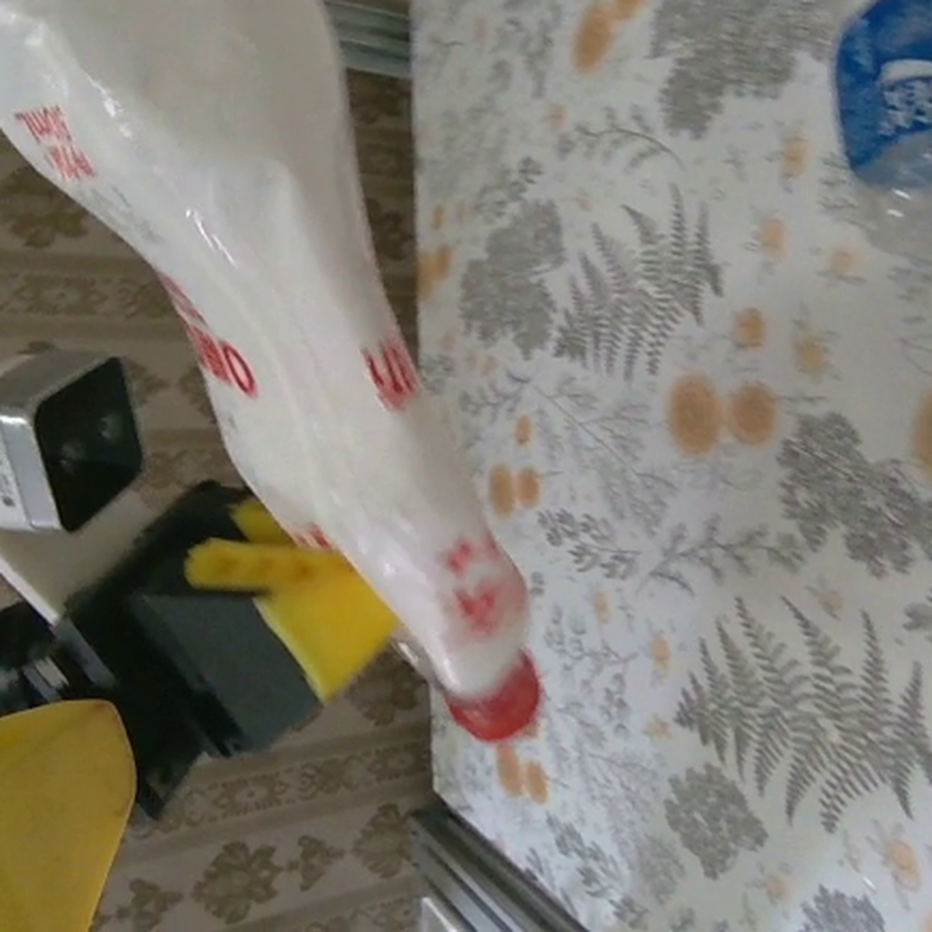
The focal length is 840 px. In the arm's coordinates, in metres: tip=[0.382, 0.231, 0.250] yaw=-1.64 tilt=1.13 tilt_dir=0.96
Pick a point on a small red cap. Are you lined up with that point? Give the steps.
Small red cap: at (498, 716)
Where the gripper would land if lowered vertically: right of the image
Offset right in the image ≈ -0.142 m
Offset up in the image ≈ -0.045 m
Image right, in the arm's axes = (cos(yaw), sin(yaw)) = (cos(-1.64), sin(-1.64)) = (-0.069, -0.998)
Image up, in the arm's axes = (-sin(yaw), cos(yaw)) = (0.998, -0.069)
Move = offset right × image right + offset up × image up = -0.142 × (-0.069, -0.998) + (-0.045) × (0.998, -0.069) = (-0.035, 0.145) m
Goal = tip + move = (0.382, 0.231) + (-0.035, 0.145) = (0.347, 0.376) m
Length of the move = √((-0.035)² + 0.145²) = 0.149 m
Lined up (within 0.02 m)? 0.149 ≥ 0.02, so no
